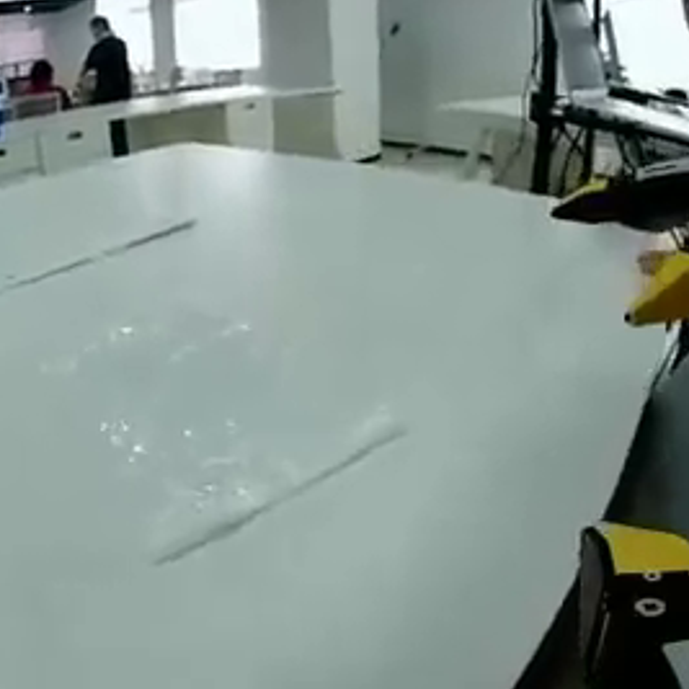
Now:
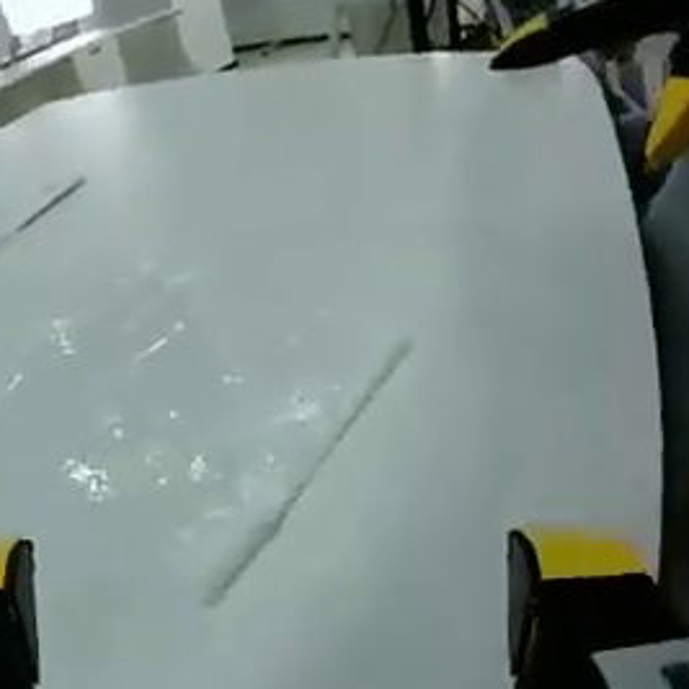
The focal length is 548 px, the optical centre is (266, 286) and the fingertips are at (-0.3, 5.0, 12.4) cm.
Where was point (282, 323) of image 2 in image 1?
[310, 386]
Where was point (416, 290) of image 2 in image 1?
[427, 392]
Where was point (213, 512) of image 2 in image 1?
[185, 506]
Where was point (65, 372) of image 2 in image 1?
[114, 373]
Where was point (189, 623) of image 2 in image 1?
[136, 580]
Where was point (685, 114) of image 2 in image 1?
[674, 286]
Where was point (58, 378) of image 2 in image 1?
[105, 375]
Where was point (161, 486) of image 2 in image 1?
[153, 475]
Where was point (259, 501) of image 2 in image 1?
[224, 506]
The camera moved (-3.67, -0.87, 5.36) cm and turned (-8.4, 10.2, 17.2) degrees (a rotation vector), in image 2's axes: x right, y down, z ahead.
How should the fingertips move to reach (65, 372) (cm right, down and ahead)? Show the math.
Match in image 1: (114, 373)
Lens distortion: too large to triangulate
Depth by eye ~ 33.1 cm
Right of the camera ~ -12.8 cm
Down from the camera ~ 5.6 cm
Offset = (right, down, depth) - fingertips = (-12.8, 5.6, 33.1) - (-0.3, 5.0, 12.4) = (-12.5, 0.6, 20.7) cm
Between the fingers? no
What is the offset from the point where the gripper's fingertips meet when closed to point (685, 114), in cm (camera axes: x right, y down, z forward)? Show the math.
Match in image 1: (674, 286)
Lens distortion: too large to triangulate
Depth by eye ~ 17.6 cm
Right of the camera ~ 18.1 cm
Down from the camera ~ -7.4 cm
Offset = (right, down, depth) - fingertips = (18.1, -7.4, 17.6) - (-0.3, 5.0, 12.4) = (18.4, -12.4, 5.2) cm
Between the fingers? no
